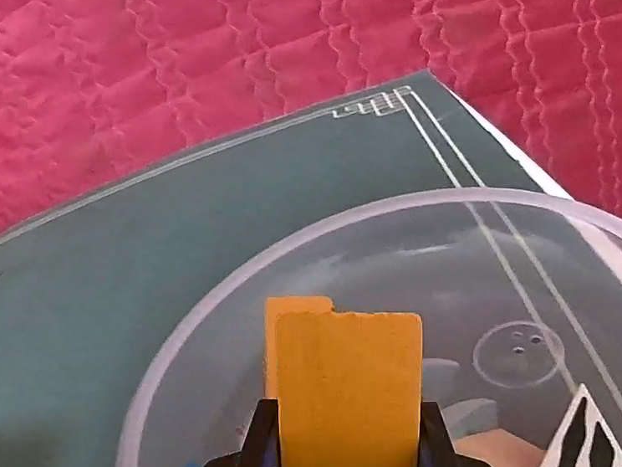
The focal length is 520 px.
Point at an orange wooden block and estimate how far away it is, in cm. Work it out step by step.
Pixel: (349, 372)
Edge pixels: (279, 435), (418, 435)
Apparent size = 418 - 279 = 139 px
Physical size ≈ 2.9 cm
Depth = focal length * physical size / apparent size = 520 * 2.9 / 139 = 10.8 cm
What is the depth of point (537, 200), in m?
0.229
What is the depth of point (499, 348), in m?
0.208
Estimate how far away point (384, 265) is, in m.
0.260
